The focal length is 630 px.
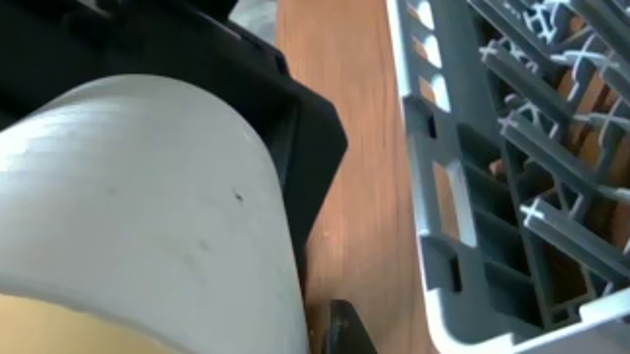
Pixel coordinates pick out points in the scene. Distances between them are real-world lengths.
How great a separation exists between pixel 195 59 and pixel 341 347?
0.356 feet

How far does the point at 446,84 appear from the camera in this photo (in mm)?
405

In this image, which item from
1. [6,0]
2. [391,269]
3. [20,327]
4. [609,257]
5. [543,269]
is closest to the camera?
[20,327]

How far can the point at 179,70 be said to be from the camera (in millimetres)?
168

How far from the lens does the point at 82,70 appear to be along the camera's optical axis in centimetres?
16.6

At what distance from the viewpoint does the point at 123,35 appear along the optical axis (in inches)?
6.37

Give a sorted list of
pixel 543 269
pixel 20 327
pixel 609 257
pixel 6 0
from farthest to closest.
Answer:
pixel 543 269 > pixel 609 257 > pixel 6 0 > pixel 20 327

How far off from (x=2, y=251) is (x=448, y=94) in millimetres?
360

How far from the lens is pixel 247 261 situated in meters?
0.087

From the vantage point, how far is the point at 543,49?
1.346 ft

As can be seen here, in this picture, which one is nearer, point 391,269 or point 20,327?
point 20,327

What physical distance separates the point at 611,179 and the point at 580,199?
2.1cm

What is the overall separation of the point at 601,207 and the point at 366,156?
23.3cm

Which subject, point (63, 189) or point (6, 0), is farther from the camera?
point (6, 0)

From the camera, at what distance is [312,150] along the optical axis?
173mm

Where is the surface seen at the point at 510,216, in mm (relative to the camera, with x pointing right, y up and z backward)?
(116, -23, -383)

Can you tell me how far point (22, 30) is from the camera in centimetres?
16.0

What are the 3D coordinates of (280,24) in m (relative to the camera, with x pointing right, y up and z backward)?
(-0.045, 0.200, -0.811)

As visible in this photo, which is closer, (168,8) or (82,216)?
(82,216)

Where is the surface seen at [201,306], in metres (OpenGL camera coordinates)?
(-0.012, -0.014, -0.068)

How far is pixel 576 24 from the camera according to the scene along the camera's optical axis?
413 mm

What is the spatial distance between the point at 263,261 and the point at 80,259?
3.2cm
